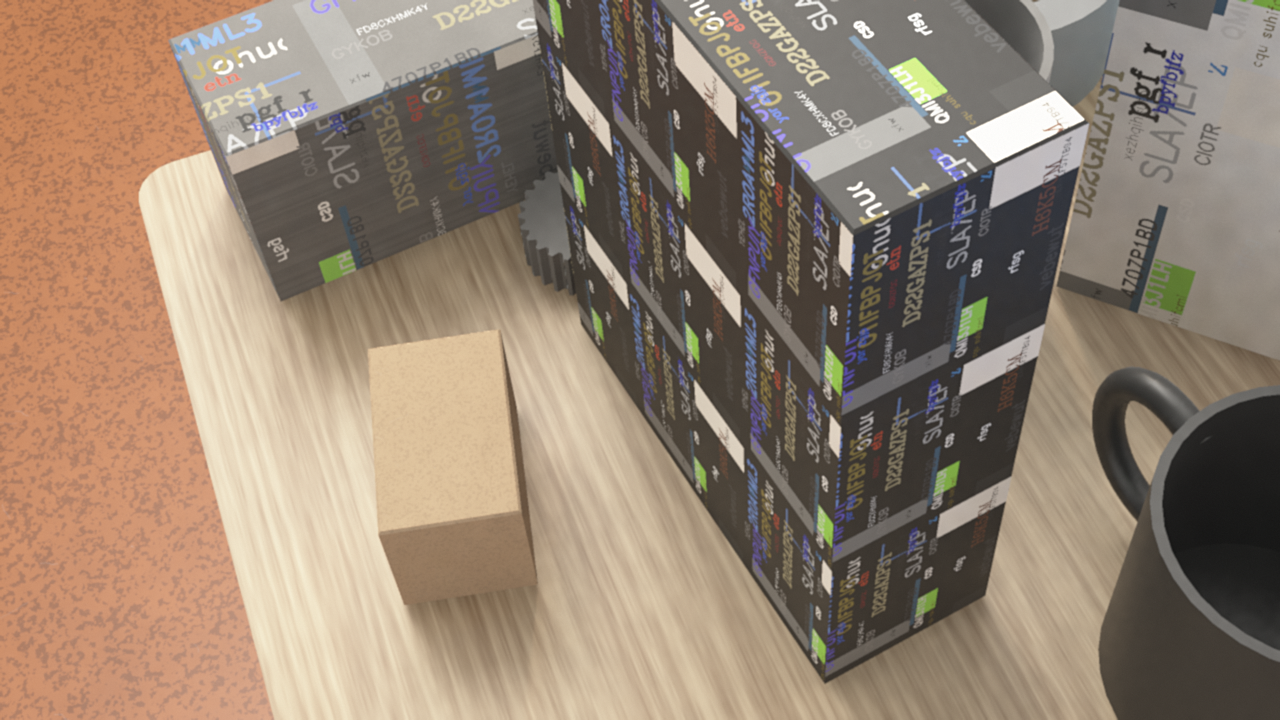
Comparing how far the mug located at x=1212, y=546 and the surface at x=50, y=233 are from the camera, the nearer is the mug located at x=1212, y=546.
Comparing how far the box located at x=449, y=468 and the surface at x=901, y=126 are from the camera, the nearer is the surface at x=901, y=126.
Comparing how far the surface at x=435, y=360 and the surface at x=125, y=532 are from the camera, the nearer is the surface at x=435, y=360.
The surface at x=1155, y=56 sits 49.2cm from the camera.
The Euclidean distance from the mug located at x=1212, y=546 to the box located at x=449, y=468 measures 23.6cm.
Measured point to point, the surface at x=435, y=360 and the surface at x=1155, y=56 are 23.6cm apart.
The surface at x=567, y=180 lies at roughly 52.2cm from the camera.
